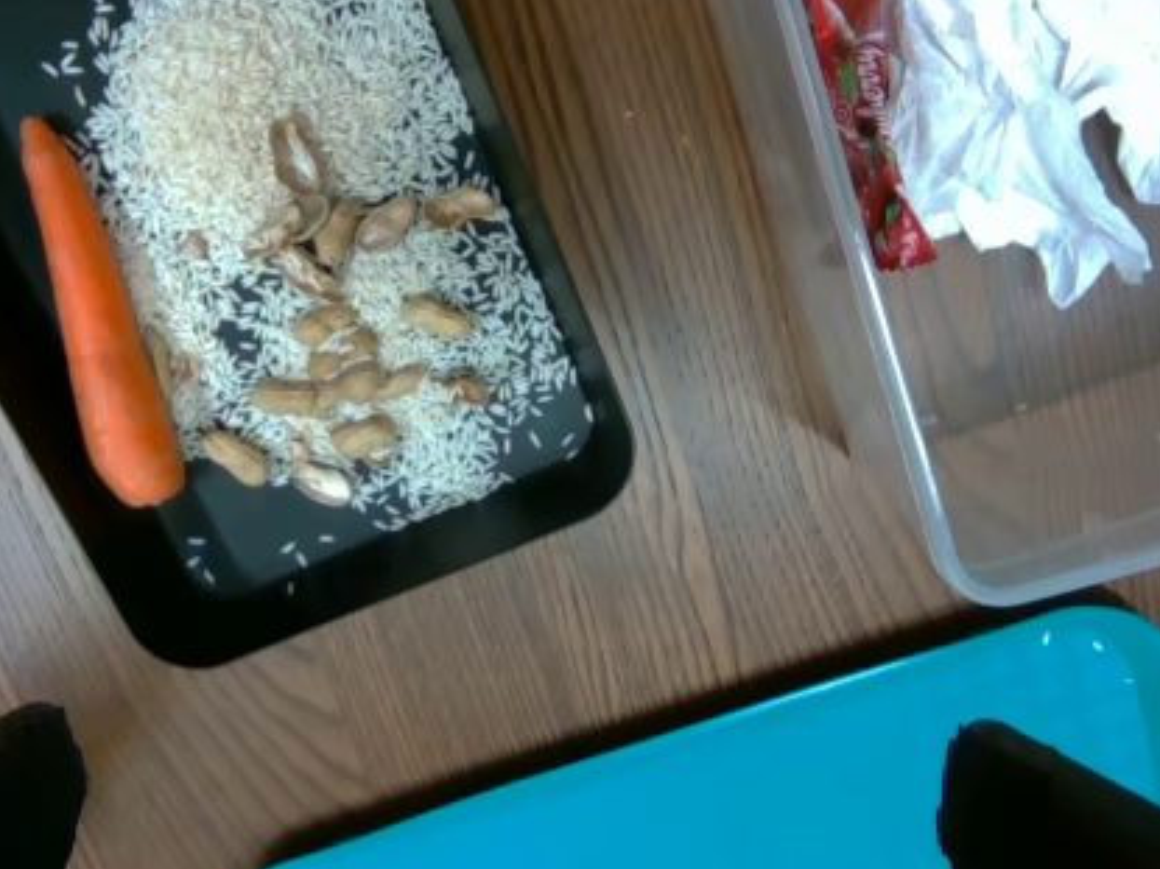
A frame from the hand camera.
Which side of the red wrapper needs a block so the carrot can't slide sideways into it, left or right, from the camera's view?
left
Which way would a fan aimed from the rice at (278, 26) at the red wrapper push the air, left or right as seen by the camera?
right
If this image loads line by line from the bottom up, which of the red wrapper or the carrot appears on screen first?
the carrot
